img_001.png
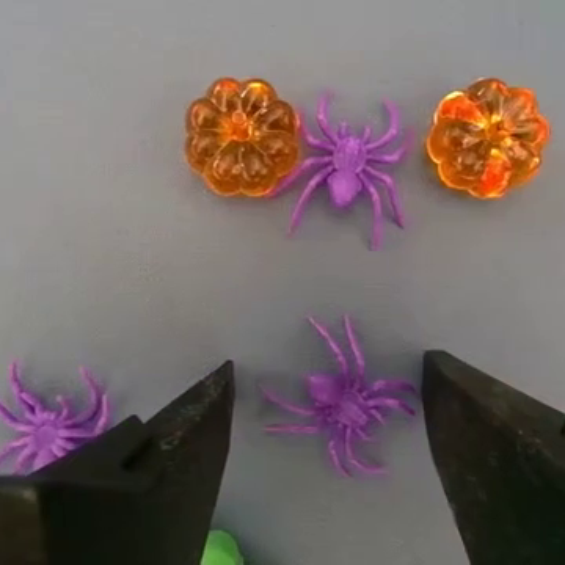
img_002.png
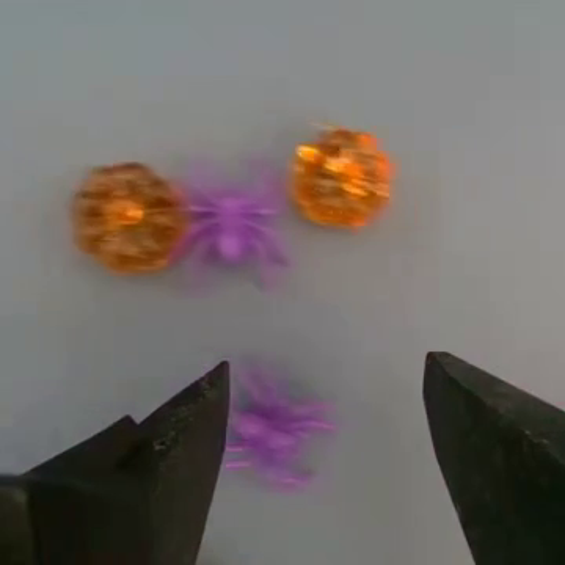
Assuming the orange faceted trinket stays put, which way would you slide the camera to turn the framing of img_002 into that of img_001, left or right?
Left
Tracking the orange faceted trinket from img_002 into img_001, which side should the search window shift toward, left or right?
Right
